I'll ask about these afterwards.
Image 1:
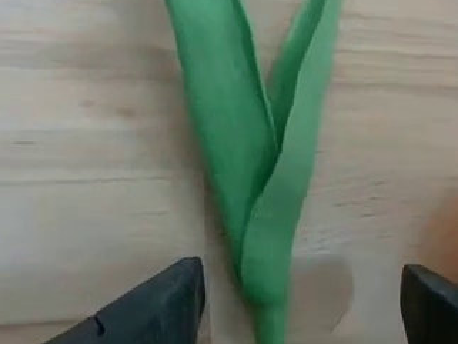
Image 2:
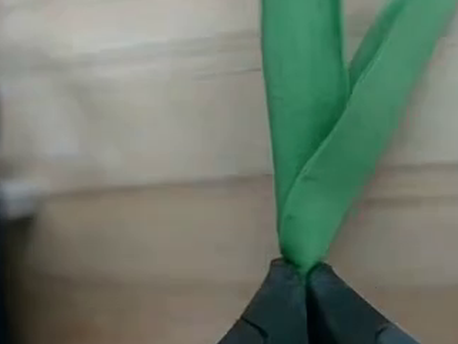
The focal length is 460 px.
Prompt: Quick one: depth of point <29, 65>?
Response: 14.5 cm.

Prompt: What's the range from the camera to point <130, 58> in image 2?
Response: 13.6 cm.

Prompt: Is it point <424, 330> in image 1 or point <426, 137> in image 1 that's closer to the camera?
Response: Point <424, 330> in image 1.

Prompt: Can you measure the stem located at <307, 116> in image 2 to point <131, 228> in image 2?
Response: 6.2 cm.

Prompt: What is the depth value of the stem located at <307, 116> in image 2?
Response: 11.3 cm.

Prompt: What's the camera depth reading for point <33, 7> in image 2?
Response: 14.4 cm.

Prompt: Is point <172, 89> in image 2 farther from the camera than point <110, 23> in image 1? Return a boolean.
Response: True

